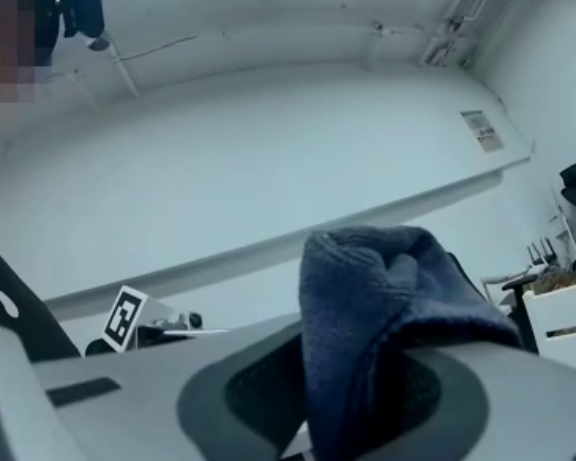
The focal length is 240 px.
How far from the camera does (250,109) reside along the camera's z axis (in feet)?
5.914

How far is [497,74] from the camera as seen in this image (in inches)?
72.19

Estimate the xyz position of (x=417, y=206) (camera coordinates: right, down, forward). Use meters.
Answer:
(1.060, -0.188, 1.772)

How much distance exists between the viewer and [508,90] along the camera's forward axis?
1.787 m

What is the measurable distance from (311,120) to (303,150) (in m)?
0.306

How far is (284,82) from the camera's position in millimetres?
1903

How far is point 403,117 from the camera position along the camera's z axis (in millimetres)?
1846

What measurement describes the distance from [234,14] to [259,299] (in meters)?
2.176

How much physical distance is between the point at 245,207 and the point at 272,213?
18.0 centimetres

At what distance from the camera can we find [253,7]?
1.502 meters

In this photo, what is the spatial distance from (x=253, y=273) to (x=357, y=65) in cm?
219.5

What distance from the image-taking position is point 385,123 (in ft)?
5.959

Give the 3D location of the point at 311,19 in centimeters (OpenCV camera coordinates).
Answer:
(11.4, -182.0, 162.3)

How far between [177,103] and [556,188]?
3.988 m

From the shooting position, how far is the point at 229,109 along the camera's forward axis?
1.799 meters

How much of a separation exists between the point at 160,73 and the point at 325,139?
1.546 metres

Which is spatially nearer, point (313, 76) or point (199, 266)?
point (199, 266)

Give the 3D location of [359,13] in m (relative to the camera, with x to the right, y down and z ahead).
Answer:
(0.567, -2.046, 1.650)

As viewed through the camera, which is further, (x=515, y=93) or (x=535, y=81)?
(x=515, y=93)

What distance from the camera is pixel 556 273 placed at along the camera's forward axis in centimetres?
127.5
